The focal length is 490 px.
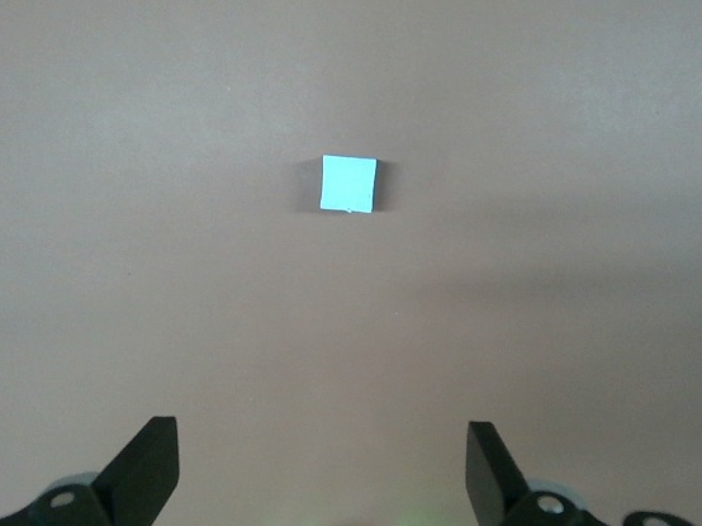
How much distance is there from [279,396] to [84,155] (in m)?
0.400

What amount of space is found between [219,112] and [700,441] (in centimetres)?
76.6

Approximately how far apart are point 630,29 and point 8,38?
0.736m

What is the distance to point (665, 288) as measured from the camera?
61.9 cm

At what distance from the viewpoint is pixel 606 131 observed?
0.584 meters

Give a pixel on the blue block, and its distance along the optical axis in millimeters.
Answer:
(350, 184), 564 millimeters

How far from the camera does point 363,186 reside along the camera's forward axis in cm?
56.3

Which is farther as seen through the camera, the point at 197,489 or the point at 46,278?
the point at 197,489

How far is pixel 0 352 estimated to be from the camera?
673mm

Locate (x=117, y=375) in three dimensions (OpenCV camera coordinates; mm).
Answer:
(-322, 155, 673)

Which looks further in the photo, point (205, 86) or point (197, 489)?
point (197, 489)

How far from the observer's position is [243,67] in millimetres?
586

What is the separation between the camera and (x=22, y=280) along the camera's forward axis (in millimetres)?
651

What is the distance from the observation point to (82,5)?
1.899ft

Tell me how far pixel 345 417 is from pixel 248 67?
0.468 metres

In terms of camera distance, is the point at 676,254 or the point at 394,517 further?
the point at 394,517

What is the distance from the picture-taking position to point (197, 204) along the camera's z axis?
62.1 centimetres

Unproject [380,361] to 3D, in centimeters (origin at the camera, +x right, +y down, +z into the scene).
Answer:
(4.0, 13.2, 65.4)
